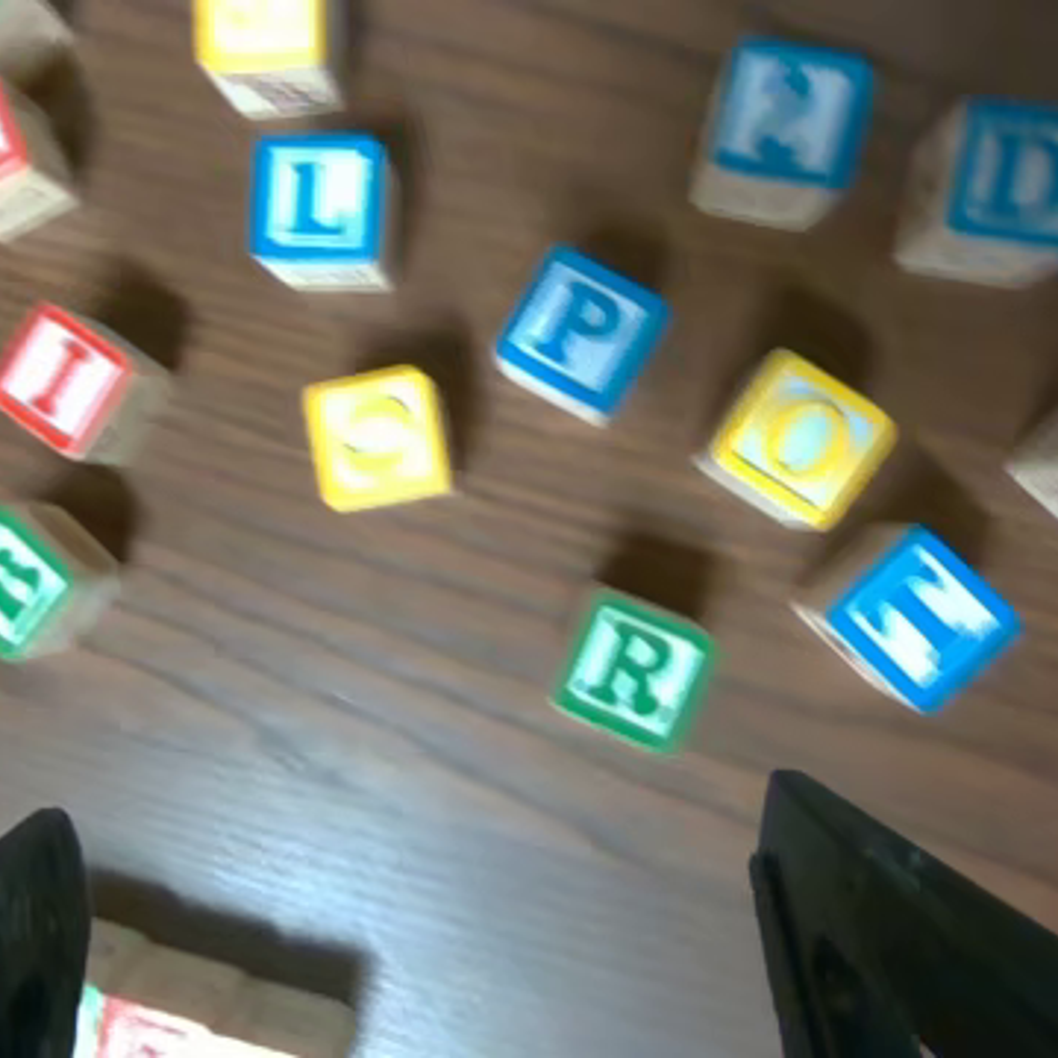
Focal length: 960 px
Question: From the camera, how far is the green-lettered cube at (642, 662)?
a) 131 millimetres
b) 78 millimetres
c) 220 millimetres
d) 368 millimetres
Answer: c) 220 millimetres

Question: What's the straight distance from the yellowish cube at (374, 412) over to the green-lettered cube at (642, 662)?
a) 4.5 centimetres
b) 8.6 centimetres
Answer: b) 8.6 centimetres

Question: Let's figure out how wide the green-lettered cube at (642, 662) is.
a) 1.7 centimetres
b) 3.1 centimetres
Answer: b) 3.1 centimetres

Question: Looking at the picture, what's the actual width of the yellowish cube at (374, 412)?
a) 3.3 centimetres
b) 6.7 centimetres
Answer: a) 3.3 centimetres

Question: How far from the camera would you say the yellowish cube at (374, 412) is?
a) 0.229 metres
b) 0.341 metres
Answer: a) 0.229 metres

